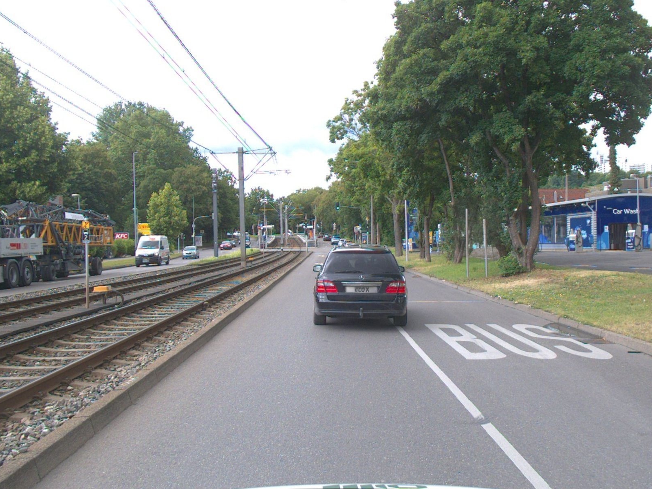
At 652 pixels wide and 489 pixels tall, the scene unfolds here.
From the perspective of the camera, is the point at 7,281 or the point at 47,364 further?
the point at 7,281

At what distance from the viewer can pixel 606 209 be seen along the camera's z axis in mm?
52694

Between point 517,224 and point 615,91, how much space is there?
527 cm

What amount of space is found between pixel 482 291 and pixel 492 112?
809cm

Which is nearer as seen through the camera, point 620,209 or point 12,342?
point 12,342

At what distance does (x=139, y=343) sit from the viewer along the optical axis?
9.55 m

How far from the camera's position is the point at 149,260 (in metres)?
55.2

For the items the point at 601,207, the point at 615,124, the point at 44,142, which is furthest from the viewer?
the point at 601,207

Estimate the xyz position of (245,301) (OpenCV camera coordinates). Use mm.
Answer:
(-1959, 1328, 16123)

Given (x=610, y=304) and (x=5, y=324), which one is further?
(x=610, y=304)

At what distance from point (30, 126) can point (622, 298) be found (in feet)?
110

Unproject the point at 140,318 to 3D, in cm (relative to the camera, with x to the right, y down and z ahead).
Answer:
(-390, 147, 1398)

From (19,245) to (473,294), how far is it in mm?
18668

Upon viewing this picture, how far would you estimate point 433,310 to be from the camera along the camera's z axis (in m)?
15.6

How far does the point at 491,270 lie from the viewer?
86.6 feet

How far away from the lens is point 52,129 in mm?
36154

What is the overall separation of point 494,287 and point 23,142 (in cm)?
2552

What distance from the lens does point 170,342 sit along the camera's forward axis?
9711 mm

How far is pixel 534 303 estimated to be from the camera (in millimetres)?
15377

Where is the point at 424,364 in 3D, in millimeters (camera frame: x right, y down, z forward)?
(1286, 1496, 8584)

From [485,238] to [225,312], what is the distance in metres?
13.3

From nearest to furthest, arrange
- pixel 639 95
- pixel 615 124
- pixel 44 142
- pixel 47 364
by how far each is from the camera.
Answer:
pixel 47 364 → pixel 639 95 → pixel 615 124 → pixel 44 142

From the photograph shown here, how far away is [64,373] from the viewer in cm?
814
